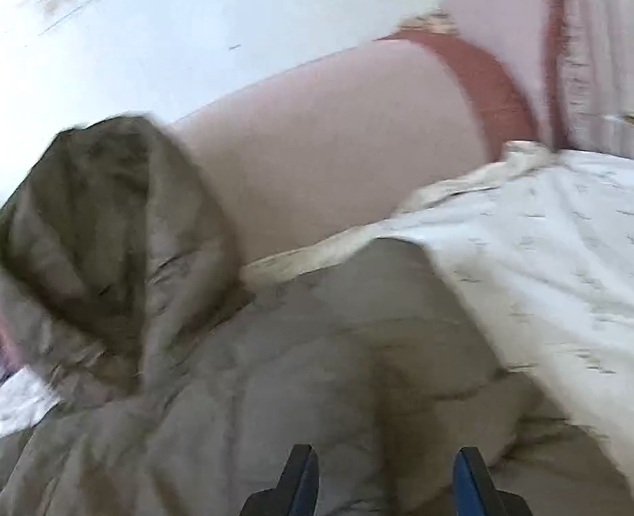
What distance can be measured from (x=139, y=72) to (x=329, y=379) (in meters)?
0.70

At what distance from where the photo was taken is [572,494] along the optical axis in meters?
0.13

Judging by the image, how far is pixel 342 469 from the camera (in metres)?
0.15

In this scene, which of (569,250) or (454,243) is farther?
(454,243)

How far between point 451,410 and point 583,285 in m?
0.17

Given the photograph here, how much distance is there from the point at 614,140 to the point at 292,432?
0.50 meters

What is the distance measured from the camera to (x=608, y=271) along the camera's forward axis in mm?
277

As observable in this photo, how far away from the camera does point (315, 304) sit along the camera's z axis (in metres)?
0.29

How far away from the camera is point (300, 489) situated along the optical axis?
85 millimetres

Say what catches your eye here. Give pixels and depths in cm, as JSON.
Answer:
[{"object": "hood", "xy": [116, 243], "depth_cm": 42.0}, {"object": "pink headboard", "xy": [357, 133], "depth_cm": 49.1}]

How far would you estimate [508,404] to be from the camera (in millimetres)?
182

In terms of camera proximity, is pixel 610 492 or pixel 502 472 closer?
pixel 610 492

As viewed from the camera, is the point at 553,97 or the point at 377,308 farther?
the point at 553,97

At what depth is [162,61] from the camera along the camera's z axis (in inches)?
26.11

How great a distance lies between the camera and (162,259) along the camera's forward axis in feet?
1.27

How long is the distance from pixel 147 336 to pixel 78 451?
160 millimetres

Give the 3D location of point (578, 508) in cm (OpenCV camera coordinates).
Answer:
(10.4, 9.7, 12.3)

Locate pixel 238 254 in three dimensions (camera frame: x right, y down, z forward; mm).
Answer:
(-77, -5, 408)
